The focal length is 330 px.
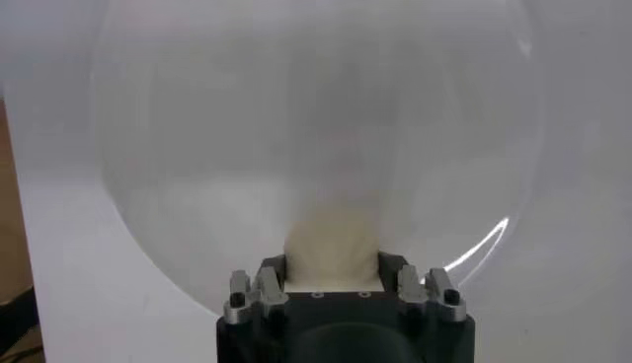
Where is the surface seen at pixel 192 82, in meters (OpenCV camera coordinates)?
(-0.090, -0.075, 0.230)

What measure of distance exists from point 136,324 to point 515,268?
0.32 m

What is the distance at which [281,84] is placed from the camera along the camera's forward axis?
238mm

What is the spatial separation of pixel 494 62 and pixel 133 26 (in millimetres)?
254

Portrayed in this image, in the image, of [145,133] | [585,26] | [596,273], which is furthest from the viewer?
[596,273]

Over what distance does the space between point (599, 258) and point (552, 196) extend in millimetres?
73

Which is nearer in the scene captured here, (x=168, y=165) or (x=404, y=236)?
(x=168, y=165)

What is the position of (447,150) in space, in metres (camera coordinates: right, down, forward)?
(0.100, -0.029, 0.252)

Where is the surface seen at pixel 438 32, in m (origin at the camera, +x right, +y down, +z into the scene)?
(0.088, -0.114, 0.236)

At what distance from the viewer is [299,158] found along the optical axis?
0.25 m

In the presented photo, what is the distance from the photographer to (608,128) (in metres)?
0.26

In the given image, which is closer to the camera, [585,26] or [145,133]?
[145,133]

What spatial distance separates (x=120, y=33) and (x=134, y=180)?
0.10 m

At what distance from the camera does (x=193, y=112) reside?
23.4 centimetres

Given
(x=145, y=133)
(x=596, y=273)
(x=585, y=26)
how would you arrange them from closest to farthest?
1. (x=145, y=133)
2. (x=585, y=26)
3. (x=596, y=273)

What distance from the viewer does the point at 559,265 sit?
0.28 meters

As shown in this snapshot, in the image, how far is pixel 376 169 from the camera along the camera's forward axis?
251 mm

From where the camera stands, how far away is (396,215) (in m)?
0.26

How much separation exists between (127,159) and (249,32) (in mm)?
124

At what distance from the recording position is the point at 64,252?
0.25 m

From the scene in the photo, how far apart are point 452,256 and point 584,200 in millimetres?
121

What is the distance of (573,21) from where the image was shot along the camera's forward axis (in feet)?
0.82

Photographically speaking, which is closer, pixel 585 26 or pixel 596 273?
pixel 585 26
